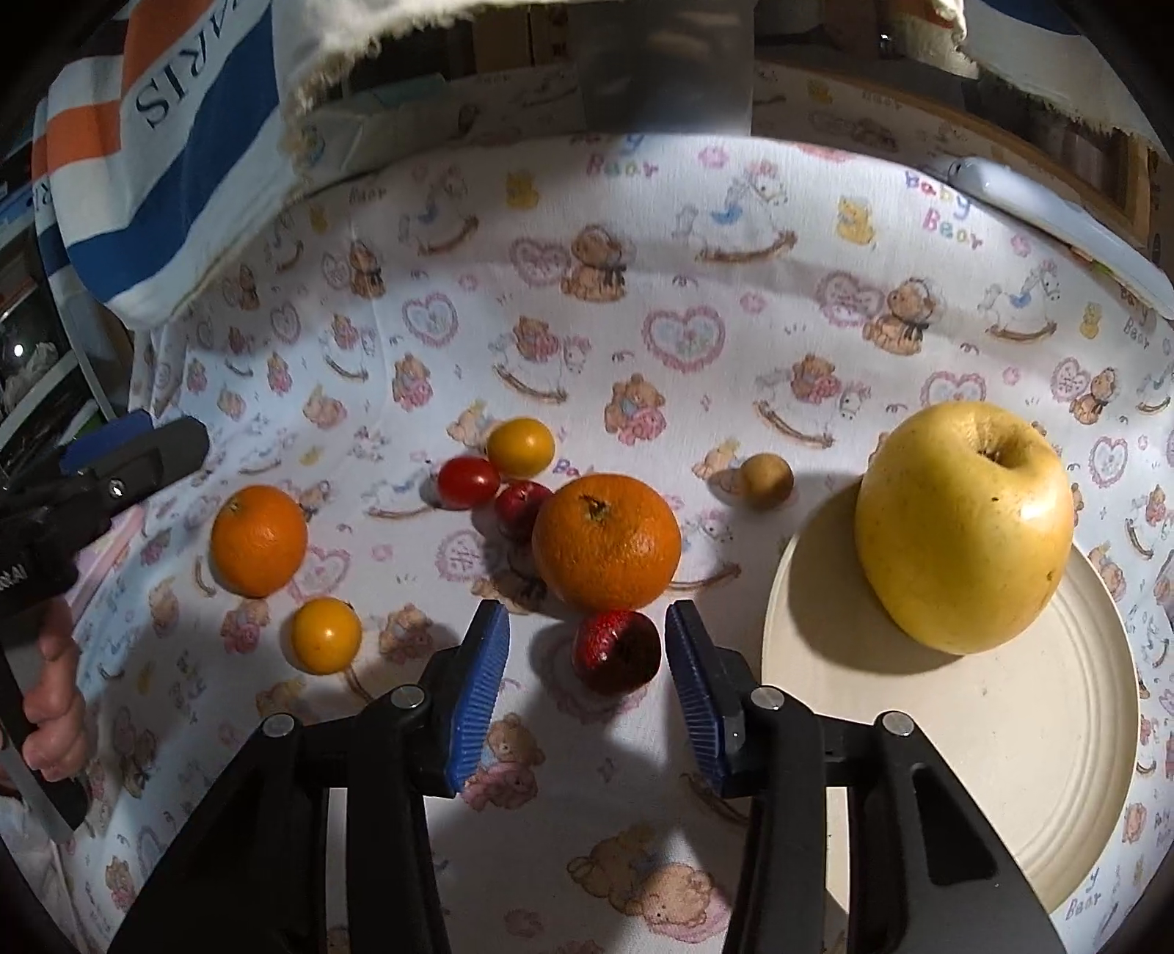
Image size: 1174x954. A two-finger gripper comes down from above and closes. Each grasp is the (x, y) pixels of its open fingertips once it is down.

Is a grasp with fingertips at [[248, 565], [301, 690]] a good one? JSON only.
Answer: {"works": false, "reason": "finger_hits_object"}

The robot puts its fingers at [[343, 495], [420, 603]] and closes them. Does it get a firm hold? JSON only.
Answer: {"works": false, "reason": "misses"}

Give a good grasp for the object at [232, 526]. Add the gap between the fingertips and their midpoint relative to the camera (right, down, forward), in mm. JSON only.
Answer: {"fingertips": [[222, 595], [307, 507]], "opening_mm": 63, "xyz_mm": [-153, 26, 172]}

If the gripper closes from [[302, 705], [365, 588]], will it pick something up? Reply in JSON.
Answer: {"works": true}

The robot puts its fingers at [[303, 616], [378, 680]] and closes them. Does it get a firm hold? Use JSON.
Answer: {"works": true}

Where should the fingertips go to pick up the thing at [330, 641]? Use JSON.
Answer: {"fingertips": [[296, 693], [379, 600]]}

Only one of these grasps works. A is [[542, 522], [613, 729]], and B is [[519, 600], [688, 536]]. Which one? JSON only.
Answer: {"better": "B", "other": "blocked"}

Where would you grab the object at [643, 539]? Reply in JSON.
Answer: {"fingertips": [[525, 628], [712, 562]]}

